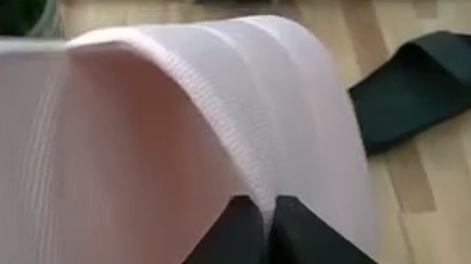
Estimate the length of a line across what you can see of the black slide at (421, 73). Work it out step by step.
Physical size ≈ 9.3 cm
Edge pixels: (406, 43), (445, 120)
Size in the image = √((445 − 406)² + (120 − 43)²) = 86 px
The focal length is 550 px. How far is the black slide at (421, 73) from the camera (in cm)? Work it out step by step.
Depth = focal length × physical size / size in the image = 550 × 9.3 / 86 = 59.5 cm
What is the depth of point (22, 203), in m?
0.124
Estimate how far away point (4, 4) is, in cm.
46.1
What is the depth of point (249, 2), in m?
0.685
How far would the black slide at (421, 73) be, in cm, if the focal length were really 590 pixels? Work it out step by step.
Depth = focal length × physical size / size in the image = 590 × 9.3 / 86 = 63.8 cm
